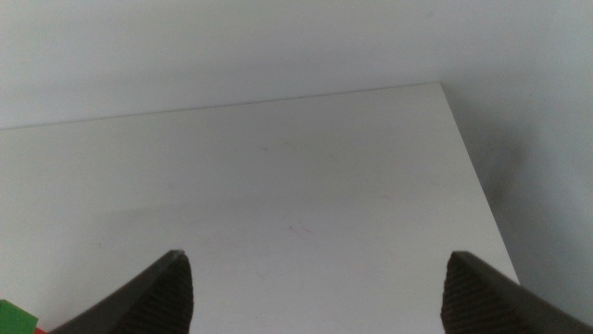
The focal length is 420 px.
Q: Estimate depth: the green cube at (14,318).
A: ~35.3 cm.
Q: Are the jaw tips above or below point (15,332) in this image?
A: Above.
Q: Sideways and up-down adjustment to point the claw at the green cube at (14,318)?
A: 24.4 cm left, 16.9 cm down.
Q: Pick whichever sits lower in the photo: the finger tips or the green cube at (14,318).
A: The green cube at (14,318).
